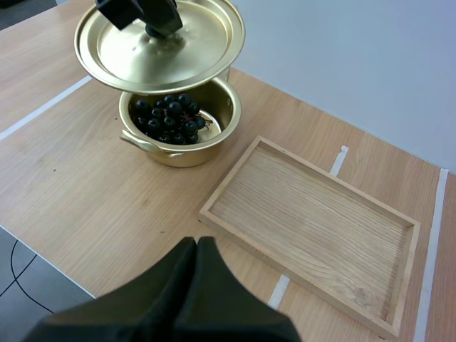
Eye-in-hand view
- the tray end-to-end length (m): 0.260
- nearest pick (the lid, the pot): lid
